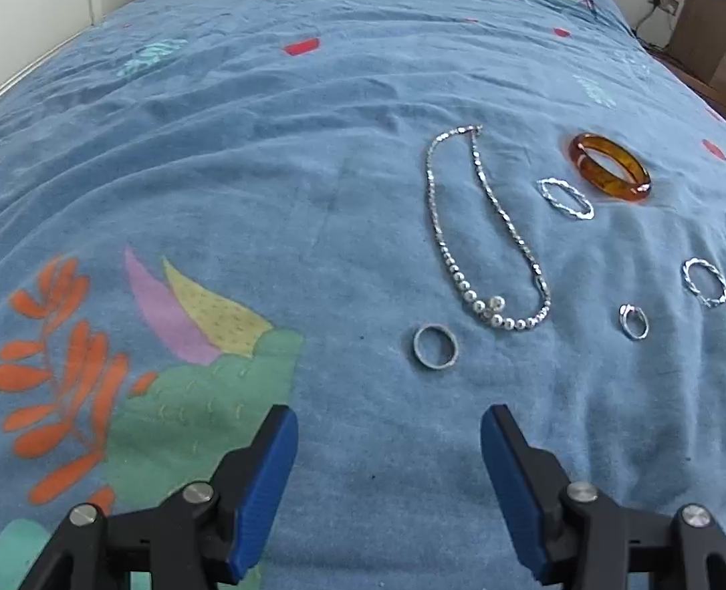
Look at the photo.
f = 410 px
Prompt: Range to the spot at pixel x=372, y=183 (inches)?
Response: 9.1in.

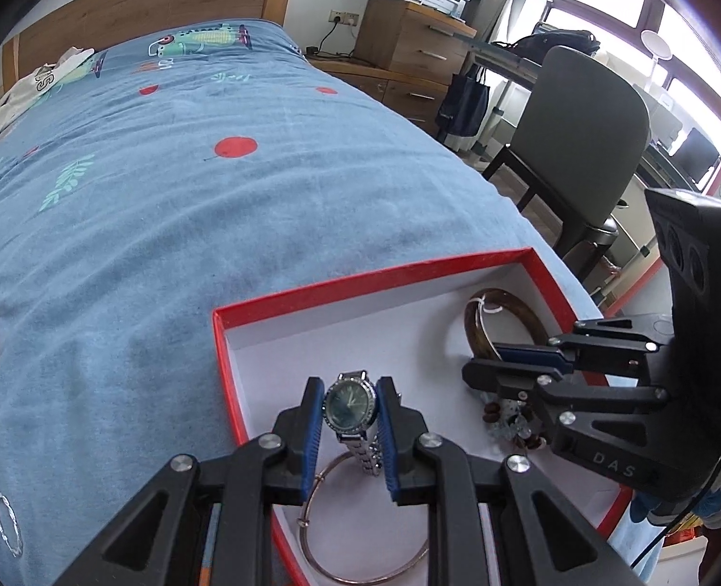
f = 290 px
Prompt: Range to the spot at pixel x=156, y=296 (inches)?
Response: 5.3in.

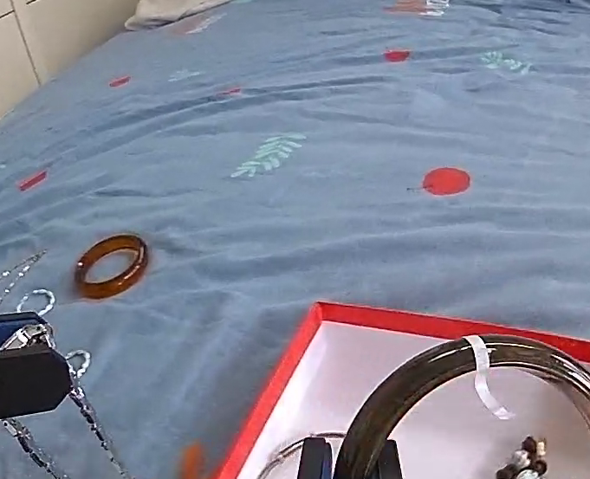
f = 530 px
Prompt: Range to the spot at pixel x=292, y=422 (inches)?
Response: 11.9in.

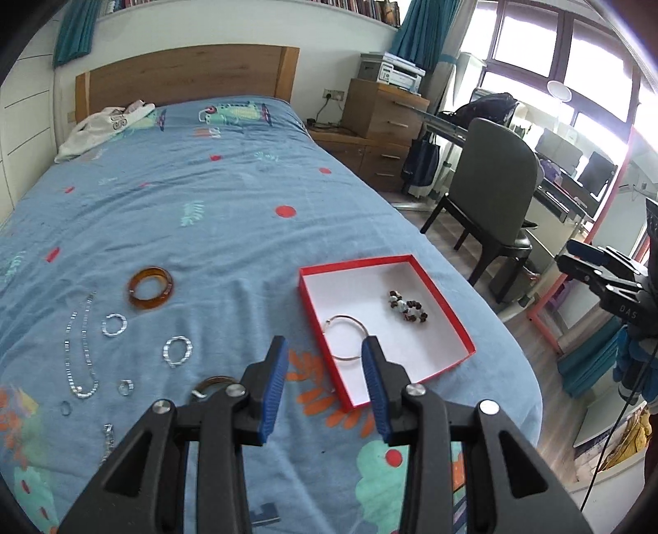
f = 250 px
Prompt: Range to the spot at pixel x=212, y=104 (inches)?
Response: 40.1in.

